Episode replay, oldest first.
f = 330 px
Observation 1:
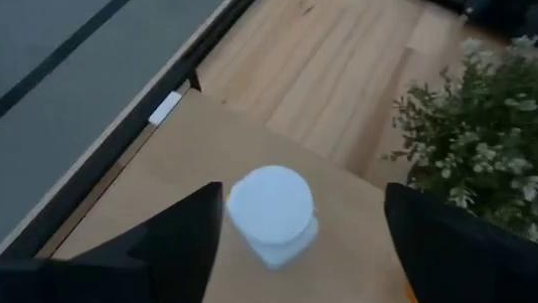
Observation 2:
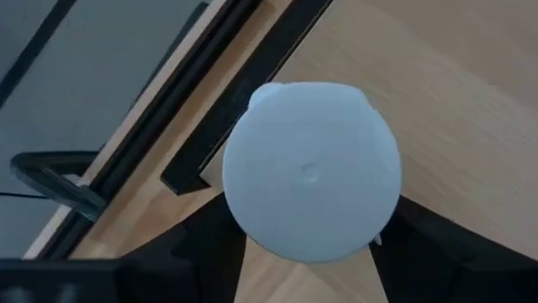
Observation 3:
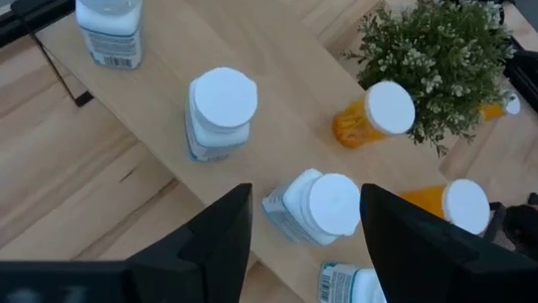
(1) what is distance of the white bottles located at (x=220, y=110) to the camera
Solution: Depth: 200 mm.
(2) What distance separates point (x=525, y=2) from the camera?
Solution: About 2116 mm from the camera.
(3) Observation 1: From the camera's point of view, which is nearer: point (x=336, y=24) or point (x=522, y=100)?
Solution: Pretty sure it's point (x=522, y=100).
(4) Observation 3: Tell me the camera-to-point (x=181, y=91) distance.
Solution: 277 mm or so.
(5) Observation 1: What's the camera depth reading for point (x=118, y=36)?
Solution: I'd say 1556 mm.
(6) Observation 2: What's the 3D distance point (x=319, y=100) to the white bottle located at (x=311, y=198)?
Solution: Roughly 21 mm.
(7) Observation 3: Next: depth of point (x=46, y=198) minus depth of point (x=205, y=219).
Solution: Depth difference is 275 mm.
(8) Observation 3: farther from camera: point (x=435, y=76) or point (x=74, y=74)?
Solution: Point (x=435, y=76) lies farther out.
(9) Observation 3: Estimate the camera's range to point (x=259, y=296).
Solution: Roughly 398 mm.
